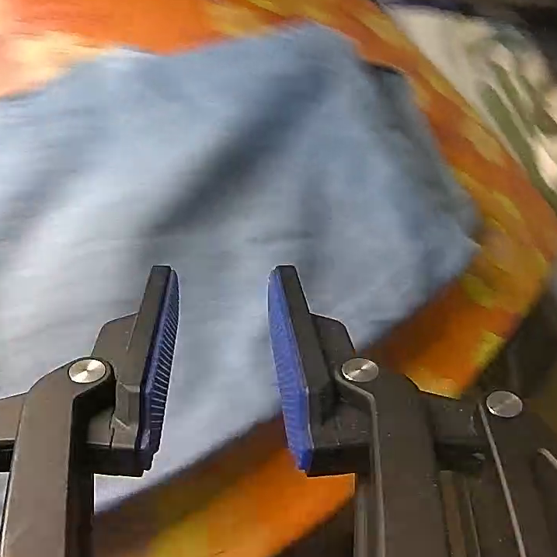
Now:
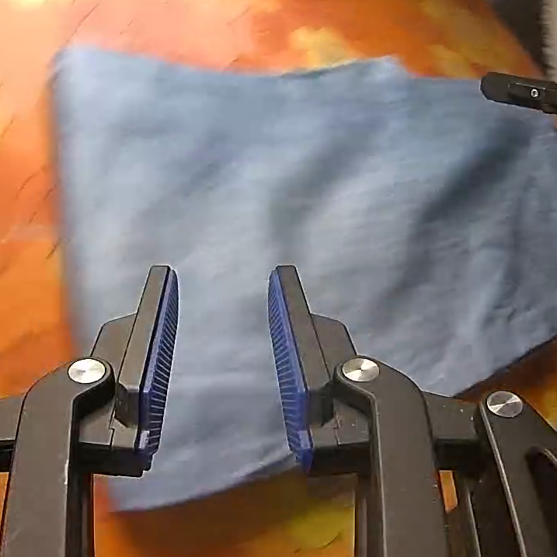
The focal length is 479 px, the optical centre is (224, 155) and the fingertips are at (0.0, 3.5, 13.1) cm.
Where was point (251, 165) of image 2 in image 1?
out of view
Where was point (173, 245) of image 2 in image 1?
out of view
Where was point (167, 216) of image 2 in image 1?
out of view
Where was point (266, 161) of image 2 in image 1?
out of view
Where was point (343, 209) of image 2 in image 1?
[51, 248]
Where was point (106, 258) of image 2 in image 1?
out of view
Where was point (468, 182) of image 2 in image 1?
[221, 172]
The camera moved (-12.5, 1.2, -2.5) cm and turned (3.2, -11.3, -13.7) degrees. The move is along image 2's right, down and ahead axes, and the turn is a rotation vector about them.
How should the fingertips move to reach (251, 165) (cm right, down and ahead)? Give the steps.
Same point in image 1: out of view, so can't triangulate
Estimated depth ≈ 26.5 cm
Right of the camera = (x − centre x) × depth ÷ focal length = (251 − 224) × 26.5 ÷ 479 = 1.5 cm
Down from the camera = (y − centre y) × depth ÷ focal length = (165 − 155) × 26.5 ÷ 479 = 0.6 cm
Offset = (right, down, depth) − fingertips = (1.5, 0.6, 26.5) − (0.0, 3.5, 13.1) = (1.5, -2.9, 13.4) cm
Between the fingers? no
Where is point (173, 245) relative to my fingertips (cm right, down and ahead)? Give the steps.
Same point in image 1: out of view, so can't triangulate
Estimated depth ≈ 21.6 cm
Right of the camera = (x − centre x) × depth ÷ focal length = (173 − 224) × 21.6 ÷ 479 = -2.3 cm
Down from the camera = (y − centre y) × depth ÷ focal length = (245 − 155) × 21.6 ÷ 479 = 4.1 cm
Offset = (right, down, depth) − fingertips = (-2.3, 4.1, 21.6) − (0.0, 3.5, 13.1) = (-2.3, 0.6, 8.5) cm
Between the fingers? no
